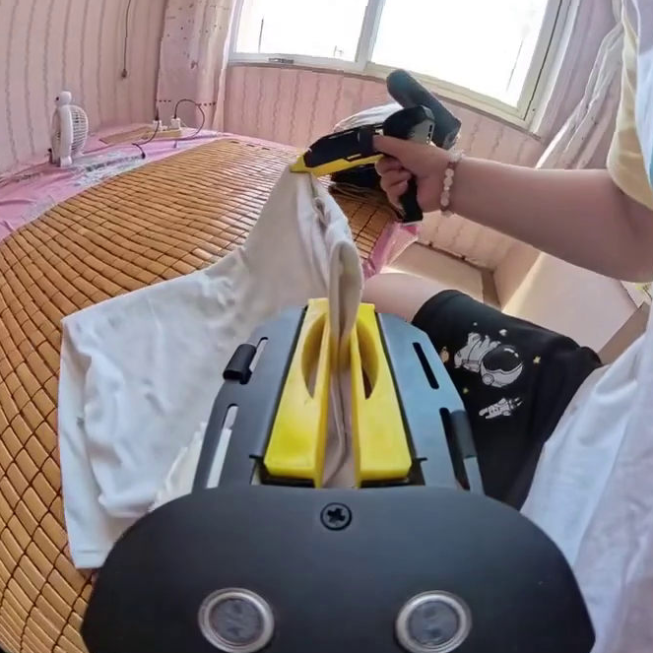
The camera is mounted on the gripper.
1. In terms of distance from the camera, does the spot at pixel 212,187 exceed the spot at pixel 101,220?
yes
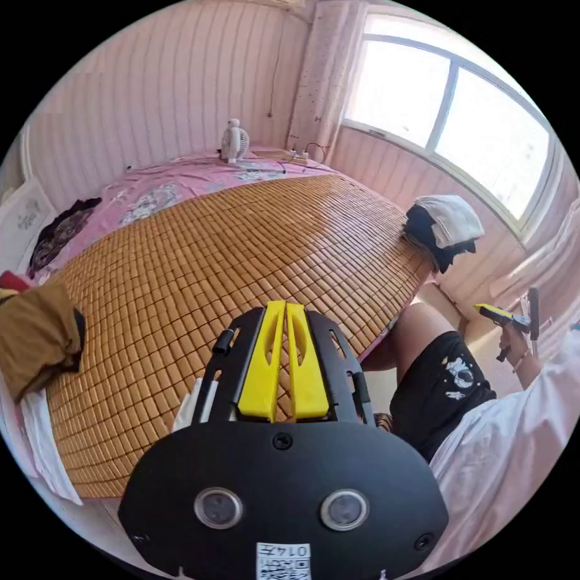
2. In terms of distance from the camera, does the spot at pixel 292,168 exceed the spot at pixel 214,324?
yes
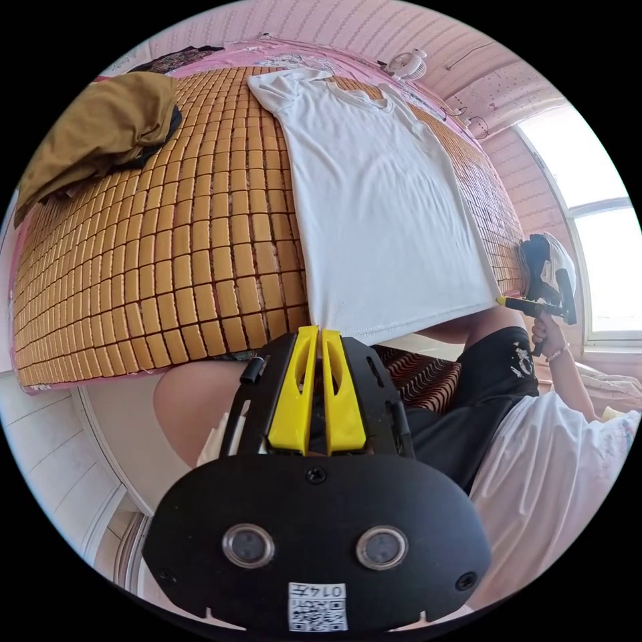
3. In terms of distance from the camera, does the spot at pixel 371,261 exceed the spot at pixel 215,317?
yes
